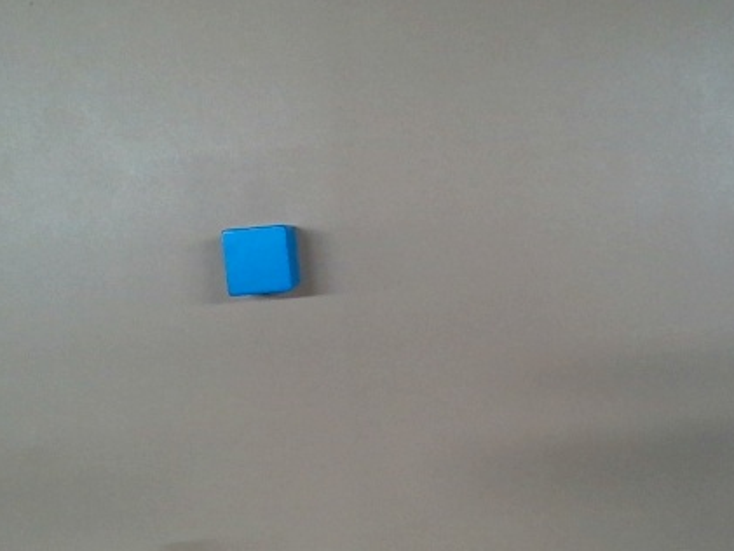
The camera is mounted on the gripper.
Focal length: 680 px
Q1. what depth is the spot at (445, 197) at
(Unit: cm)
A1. 54.8 centimeters

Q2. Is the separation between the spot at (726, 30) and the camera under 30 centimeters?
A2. no

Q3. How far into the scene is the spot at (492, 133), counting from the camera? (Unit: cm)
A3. 54.4 centimeters

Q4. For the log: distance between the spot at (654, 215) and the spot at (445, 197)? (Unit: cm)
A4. 17.0 centimeters

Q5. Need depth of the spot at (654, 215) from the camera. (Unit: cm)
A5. 54.3 centimeters

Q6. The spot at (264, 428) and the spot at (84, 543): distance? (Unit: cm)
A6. 19.4 centimeters

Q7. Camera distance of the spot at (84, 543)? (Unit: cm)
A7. 58.1 centimeters

